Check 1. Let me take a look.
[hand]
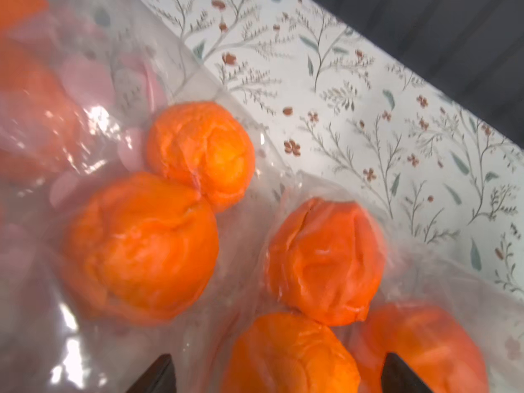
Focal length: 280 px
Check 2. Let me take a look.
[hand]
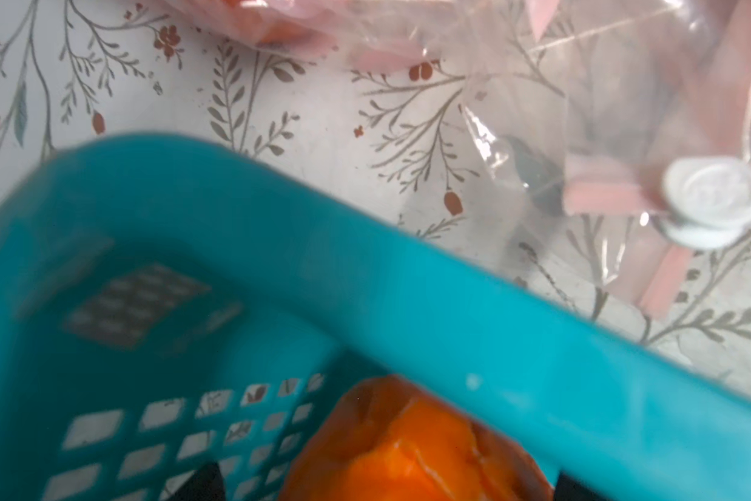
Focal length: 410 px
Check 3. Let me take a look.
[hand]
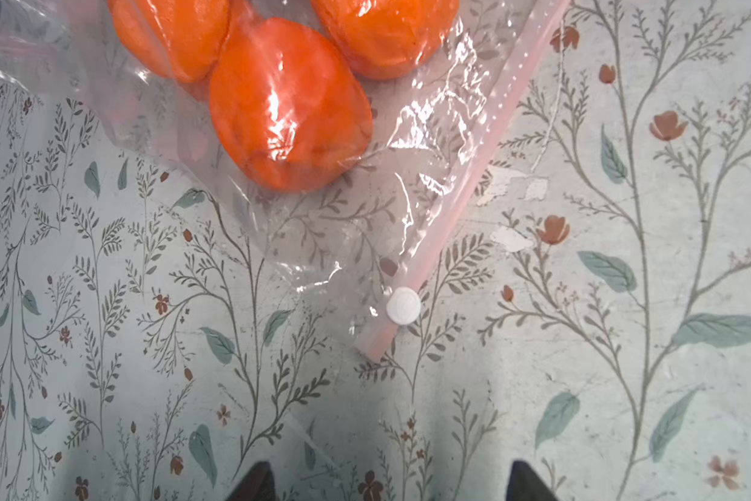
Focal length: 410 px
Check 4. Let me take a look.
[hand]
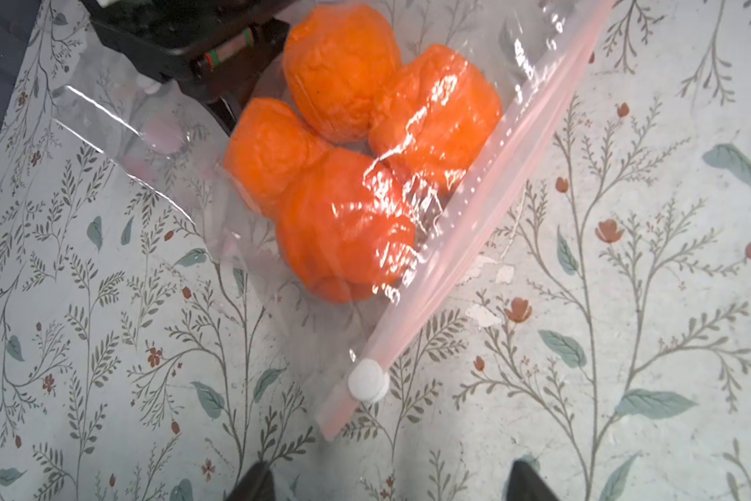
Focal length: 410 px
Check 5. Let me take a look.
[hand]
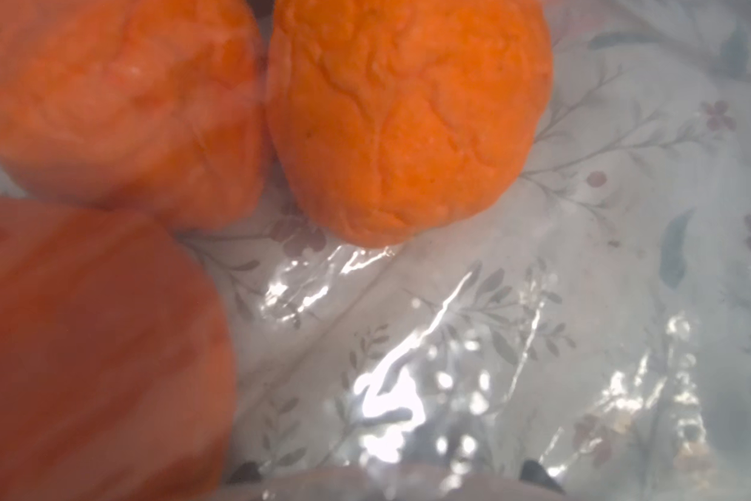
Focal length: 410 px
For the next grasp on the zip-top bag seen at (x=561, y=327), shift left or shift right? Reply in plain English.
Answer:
I'd say right.
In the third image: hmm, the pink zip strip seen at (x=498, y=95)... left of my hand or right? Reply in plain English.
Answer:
Confirmed: right.
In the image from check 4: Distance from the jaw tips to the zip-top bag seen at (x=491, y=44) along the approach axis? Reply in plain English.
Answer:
I'd say 21.5 centimetres.
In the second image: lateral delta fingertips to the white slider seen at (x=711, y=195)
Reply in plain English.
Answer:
6.1 centimetres right, more or less.
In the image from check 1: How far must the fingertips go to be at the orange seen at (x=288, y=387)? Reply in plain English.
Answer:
3.9 centimetres in a straight line.
